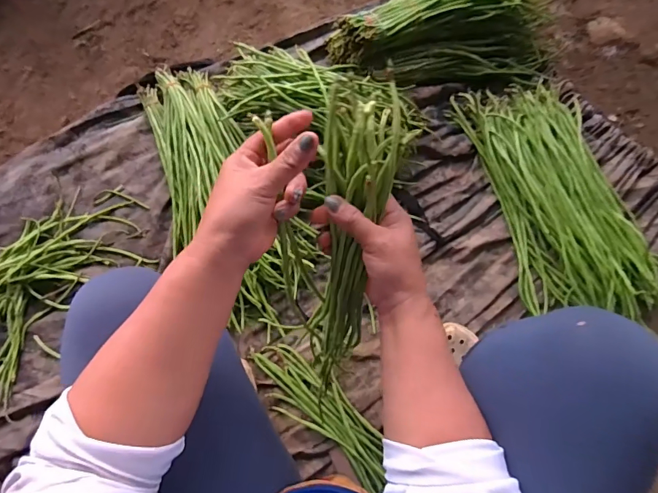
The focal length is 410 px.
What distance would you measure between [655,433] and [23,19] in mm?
1296

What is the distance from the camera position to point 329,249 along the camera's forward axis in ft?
1.378

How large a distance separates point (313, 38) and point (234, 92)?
0.251 m

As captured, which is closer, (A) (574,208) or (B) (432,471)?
(B) (432,471)

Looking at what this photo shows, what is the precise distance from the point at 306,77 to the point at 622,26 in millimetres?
740

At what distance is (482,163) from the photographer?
0.857 meters

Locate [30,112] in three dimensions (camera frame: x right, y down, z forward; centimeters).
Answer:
(-64.4, -28.9, 84.2)

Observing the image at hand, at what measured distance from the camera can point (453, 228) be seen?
0.820 metres

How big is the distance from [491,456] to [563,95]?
809mm

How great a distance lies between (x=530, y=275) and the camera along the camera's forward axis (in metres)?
0.806

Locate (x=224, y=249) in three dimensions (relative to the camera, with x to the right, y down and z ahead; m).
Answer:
(-0.086, 0.002, 0.331)

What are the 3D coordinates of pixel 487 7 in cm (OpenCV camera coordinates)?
(30.9, -47.0, 82.2)

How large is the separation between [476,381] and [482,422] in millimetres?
38

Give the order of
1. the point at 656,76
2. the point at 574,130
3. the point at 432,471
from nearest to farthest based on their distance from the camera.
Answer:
the point at 432,471 → the point at 574,130 → the point at 656,76

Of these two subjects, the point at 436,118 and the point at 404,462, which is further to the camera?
the point at 436,118

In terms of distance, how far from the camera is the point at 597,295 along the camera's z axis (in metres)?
0.765

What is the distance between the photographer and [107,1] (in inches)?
36.74

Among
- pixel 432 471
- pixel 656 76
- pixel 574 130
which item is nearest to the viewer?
pixel 432 471

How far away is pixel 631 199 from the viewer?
86.9 cm

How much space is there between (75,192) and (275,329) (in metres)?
0.485

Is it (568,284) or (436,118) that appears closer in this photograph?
(568,284)

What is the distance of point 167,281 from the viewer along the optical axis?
1.096ft

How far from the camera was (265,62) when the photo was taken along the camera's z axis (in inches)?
29.47
